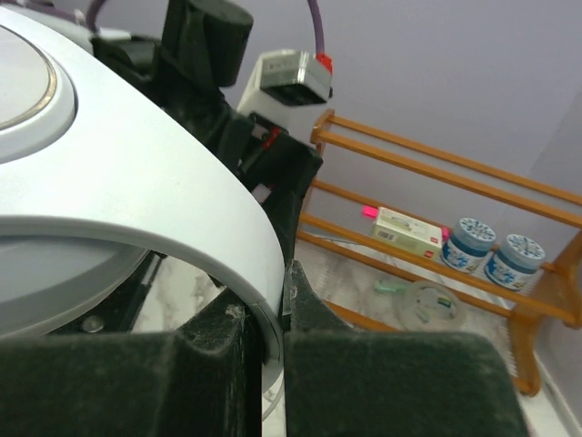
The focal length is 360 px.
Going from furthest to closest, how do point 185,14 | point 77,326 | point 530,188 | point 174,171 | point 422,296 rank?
1. point 422,296
2. point 530,188
3. point 77,326
4. point 185,14
5. point 174,171

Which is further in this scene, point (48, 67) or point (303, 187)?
point (303, 187)

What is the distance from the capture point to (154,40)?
350 mm

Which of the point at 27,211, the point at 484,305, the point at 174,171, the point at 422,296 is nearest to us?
the point at 27,211

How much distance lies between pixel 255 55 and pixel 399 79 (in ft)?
0.908

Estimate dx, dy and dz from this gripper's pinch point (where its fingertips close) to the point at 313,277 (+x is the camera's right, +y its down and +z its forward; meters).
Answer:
(0.045, 0.094, 0.575)

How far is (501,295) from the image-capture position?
1.818 feet

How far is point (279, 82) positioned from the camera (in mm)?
257

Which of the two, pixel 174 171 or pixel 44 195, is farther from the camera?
pixel 174 171

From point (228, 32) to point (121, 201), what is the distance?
260 mm

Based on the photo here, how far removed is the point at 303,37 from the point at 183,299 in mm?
510

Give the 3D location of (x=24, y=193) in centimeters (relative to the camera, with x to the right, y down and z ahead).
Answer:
(-4.7, -0.5, 6.1)

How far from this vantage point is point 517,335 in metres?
0.674

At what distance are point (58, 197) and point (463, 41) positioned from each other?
74.1cm

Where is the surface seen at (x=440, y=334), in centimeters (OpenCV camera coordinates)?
(1.4, 1.1, 3.4)

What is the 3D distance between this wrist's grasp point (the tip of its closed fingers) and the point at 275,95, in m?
0.171

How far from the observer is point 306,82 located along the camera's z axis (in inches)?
9.86

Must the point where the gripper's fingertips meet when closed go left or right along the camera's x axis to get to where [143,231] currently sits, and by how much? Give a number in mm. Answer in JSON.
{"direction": "left", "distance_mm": 23}

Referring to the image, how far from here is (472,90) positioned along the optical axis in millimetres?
684

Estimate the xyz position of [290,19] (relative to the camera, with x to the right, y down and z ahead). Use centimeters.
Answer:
(-0.6, -35.4, 62.2)

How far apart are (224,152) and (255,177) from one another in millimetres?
67

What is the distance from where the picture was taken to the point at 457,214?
846mm

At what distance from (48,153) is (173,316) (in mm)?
570

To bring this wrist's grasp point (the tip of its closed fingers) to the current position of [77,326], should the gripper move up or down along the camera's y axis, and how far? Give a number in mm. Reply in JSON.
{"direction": "down", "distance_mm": 140}

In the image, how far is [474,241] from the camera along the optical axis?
0.550 meters

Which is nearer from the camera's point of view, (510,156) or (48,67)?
(48,67)

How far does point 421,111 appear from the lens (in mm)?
710
